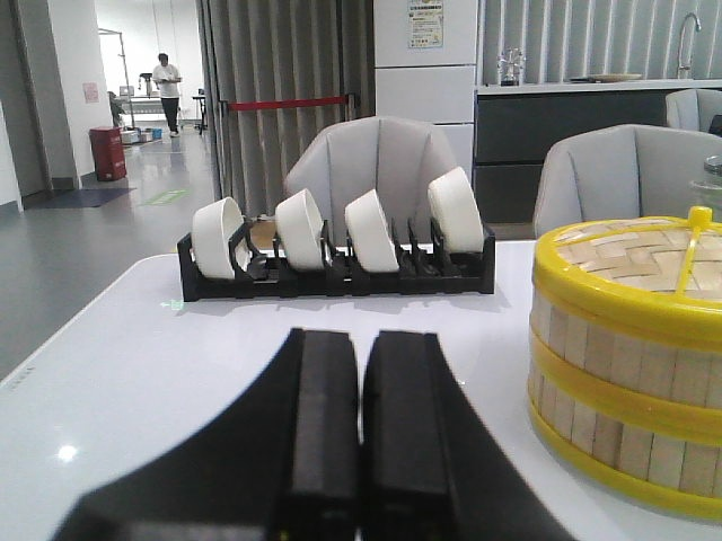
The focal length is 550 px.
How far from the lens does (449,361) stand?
55.5cm

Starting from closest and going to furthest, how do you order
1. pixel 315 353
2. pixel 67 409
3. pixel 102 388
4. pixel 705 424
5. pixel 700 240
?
pixel 315 353 < pixel 705 424 < pixel 700 240 < pixel 67 409 < pixel 102 388

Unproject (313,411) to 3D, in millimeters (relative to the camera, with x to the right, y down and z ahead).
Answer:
(-8, 27, 89)

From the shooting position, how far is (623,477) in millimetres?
367

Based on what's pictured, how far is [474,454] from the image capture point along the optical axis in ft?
0.266

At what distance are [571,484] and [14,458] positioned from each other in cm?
41.6

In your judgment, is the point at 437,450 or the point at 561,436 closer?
the point at 437,450

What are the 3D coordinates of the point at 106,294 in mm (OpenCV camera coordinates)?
(-345, 67, 752)

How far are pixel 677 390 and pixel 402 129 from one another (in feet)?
4.150

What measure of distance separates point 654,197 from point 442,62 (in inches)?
84.77

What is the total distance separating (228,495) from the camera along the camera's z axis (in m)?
0.068

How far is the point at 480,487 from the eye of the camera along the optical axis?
0.246 ft

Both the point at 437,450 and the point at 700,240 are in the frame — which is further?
the point at 700,240

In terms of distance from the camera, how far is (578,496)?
1.229 feet

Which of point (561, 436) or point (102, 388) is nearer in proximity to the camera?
point (561, 436)

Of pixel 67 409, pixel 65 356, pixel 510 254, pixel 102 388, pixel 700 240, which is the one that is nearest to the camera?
pixel 700 240

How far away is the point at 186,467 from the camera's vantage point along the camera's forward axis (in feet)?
0.237

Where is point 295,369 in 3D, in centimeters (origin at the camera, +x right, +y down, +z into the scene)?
(-1.2, 2.2, 10.0)

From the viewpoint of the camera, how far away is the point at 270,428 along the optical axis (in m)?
0.082

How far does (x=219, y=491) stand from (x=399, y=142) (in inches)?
58.97

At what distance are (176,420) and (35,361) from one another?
21.5cm

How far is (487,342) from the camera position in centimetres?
59.1

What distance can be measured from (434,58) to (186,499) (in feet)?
10.417
